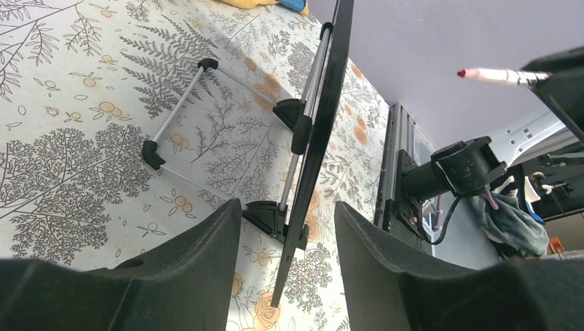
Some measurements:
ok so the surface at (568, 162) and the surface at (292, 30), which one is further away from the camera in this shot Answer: surface at (568, 162)
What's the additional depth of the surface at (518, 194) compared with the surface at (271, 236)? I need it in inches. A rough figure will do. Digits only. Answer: 20
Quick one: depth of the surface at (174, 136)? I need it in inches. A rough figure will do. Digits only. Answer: 11
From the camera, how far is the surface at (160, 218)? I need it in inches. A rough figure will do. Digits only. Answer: 9
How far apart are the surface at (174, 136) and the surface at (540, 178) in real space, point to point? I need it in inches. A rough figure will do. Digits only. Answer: 62
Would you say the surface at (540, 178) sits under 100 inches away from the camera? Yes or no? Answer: yes
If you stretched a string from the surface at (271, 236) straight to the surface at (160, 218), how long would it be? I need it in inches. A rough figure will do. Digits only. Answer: 4
